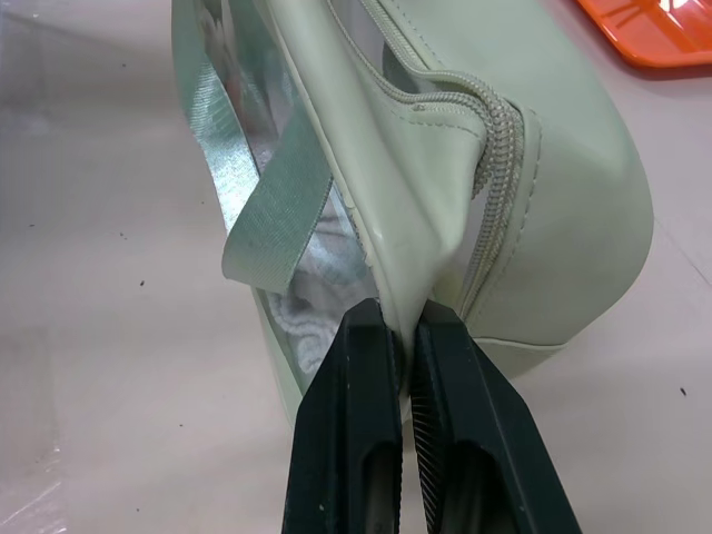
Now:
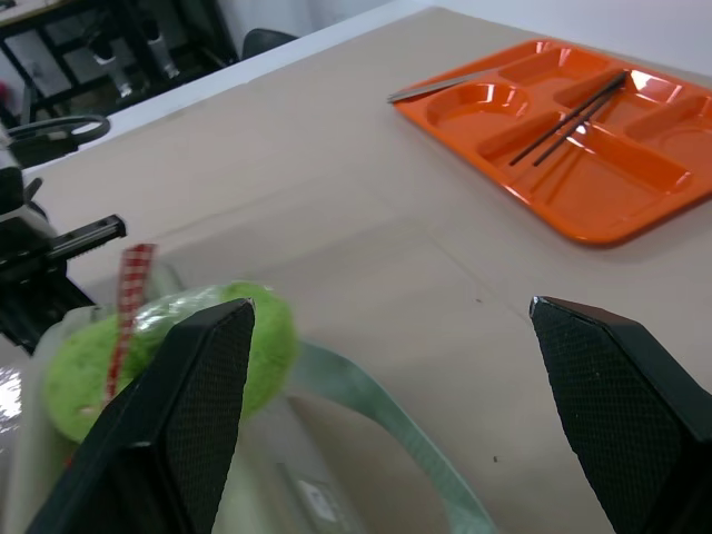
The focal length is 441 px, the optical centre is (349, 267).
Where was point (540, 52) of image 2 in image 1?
out of view
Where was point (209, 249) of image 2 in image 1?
out of view
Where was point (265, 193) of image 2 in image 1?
out of view
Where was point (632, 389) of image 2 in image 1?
on the gripper
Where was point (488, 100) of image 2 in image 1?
out of view
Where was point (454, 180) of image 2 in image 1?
out of view
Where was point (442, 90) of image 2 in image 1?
out of view
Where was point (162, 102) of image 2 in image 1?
out of view
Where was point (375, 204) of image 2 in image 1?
out of view
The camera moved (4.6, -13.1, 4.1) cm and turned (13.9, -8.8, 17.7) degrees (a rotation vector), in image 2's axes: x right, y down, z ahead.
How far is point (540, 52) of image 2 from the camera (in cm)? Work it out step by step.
In image 1: out of view, so can't triangulate
Estimated depth ≈ 56.4 cm
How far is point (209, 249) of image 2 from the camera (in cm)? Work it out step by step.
In image 1: out of view, so can't triangulate
Estimated depth ≈ 43.1 cm
